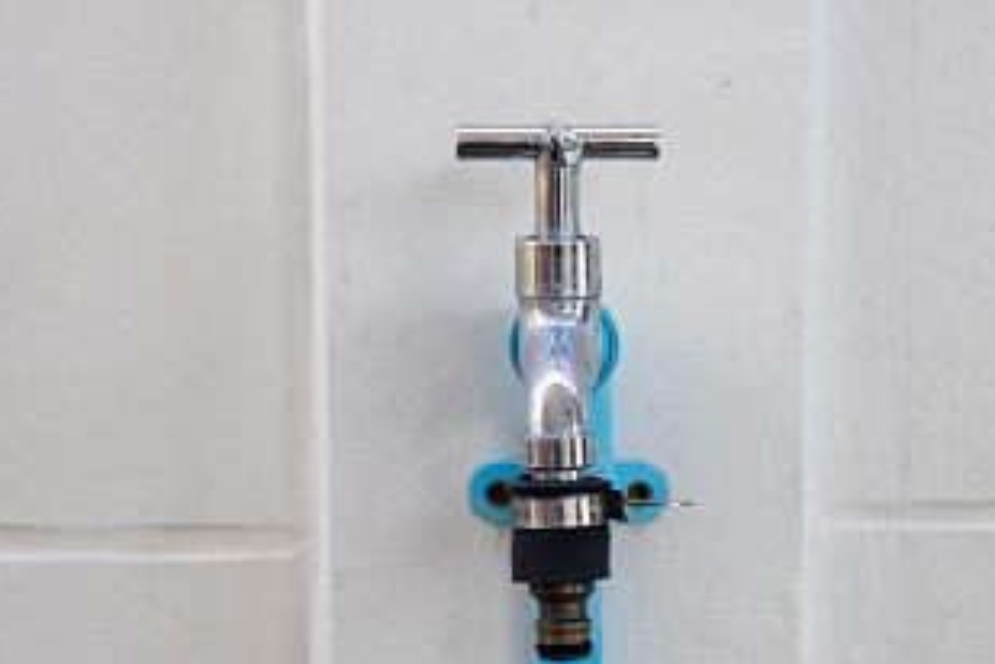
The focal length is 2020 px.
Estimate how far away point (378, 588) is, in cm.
66.0
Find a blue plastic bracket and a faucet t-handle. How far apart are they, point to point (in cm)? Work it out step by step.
Blue plastic bracket: at (623, 481), depth ≈ 67.1 cm
Faucet t-handle: at (555, 162), depth ≈ 62.1 cm
Offset in the image plane ≈ 10.0 cm
Depth offset = 67.1 - 62.1 = 5.0 cm
Straight-line distance = √(offset in the image plane² + depth offset²) = √(10.0² + 5.0²) = 11.2 cm
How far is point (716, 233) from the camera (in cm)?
66.4
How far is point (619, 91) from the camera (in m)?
0.657
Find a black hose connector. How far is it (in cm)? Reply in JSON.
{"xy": [561, 562], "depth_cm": 61.2}
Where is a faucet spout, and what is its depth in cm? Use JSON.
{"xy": [558, 385], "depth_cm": 61.6}
